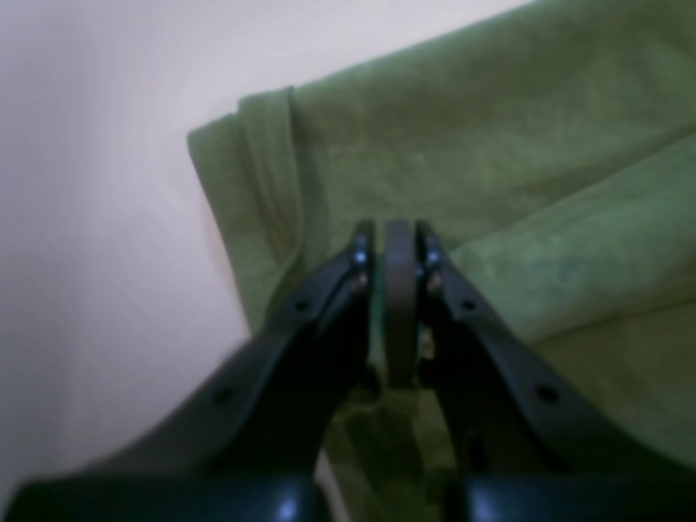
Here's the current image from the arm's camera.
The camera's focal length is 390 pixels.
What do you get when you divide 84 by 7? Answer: 84 divided by 7 is 12.
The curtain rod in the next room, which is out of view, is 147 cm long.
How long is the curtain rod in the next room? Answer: The curtain rod is 147 cm long.
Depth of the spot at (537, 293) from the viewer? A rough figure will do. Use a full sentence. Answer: Judging by eye, the spot at (537, 293) is 0.13 meters from the camera.
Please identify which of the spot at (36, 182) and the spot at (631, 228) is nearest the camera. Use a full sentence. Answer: In the comparison between the spot at (36, 182) and the spot at (631, 228), the closer to the camera is the spot at (631, 228).
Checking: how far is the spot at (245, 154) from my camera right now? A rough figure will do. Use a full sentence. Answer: The z-distance from the camera to the spot at (245, 154) is 0.15 meters.
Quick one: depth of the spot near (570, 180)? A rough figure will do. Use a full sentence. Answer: The distance from the camera to the spot near (570, 180) is 0.13 meters.
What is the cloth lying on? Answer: The cloth is lying on a pale, smooth surface.
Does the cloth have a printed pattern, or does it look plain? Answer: The cloth looks plain, with no printed pattern on it.
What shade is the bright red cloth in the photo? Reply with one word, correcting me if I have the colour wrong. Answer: Green
